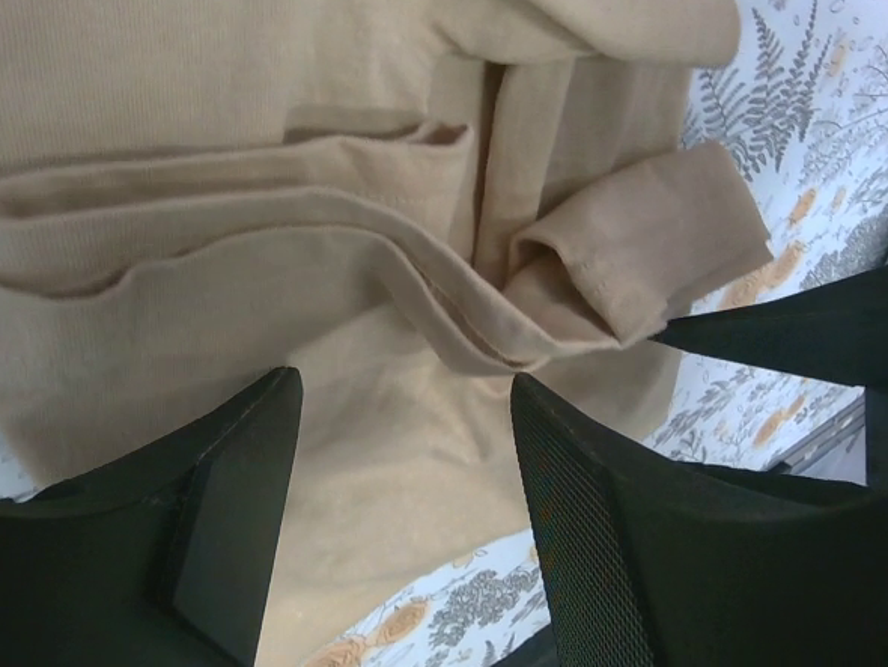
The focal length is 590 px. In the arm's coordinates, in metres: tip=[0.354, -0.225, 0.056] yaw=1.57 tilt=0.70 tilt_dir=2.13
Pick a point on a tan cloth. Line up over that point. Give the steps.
Tan cloth: pixel (133, 289)
Going straight down, the gripper lands at: (371, 356)
Error right in the picture ≈ -0.055 m
Error up in the picture ≈ 0.041 m
Picture right, in the arm's axes = (cos(yaw), sin(yaw)) = (cos(1.57), sin(1.57)) = (0.001, 1.000)
Picture up, in the arm's axes = (-sin(yaw), cos(yaw)) = (-1.000, 0.001)
Move = error right × picture right + error up × picture up = -0.055 × (0.001, 1.000) + 0.041 × (-1.000, 0.001) = (-0.041, -0.055) m
New position = tip + move = (0.354, -0.225) + (-0.041, -0.055) = (0.313, -0.280) m
Distance to move = √((-0.041)² + (-0.055)²) = 0.069 m
Lined up to begin with (within 0.02 m)? 0.069 ≥ 0.02, so no
